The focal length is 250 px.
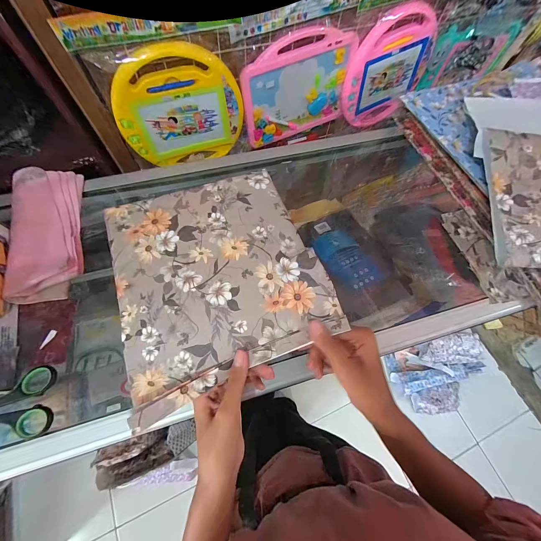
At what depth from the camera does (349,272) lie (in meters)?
0.508

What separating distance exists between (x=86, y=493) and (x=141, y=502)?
34.5 centimetres

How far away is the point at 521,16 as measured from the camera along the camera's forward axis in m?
0.668

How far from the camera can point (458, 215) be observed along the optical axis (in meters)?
0.419

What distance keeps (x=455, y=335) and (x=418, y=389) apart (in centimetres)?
34.1

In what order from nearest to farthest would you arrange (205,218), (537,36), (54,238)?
(205,218) < (54,238) < (537,36)

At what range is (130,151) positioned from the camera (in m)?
0.620

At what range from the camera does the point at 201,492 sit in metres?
0.235

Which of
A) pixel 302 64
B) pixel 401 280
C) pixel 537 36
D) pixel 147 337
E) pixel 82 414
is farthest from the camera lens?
pixel 537 36

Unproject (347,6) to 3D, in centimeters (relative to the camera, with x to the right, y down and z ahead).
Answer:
(16.0, -55.1, 52.4)

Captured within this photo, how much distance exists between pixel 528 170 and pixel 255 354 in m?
0.477

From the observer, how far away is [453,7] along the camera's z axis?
610 mm

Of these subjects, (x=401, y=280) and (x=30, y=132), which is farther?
(x=30, y=132)

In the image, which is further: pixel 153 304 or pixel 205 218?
pixel 205 218

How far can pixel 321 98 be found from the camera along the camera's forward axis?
26.95 inches

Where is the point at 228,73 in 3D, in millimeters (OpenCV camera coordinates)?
(-90, -420, 534)

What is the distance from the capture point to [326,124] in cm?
78.7

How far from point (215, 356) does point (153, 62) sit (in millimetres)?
577

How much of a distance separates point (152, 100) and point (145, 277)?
18.00 inches

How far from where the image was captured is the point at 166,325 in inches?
9.92

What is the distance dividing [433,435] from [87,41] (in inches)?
72.30

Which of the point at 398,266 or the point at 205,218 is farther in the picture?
the point at 398,266

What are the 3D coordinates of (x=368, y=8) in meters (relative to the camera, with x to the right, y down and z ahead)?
(0.209, -0.559, 0.536)
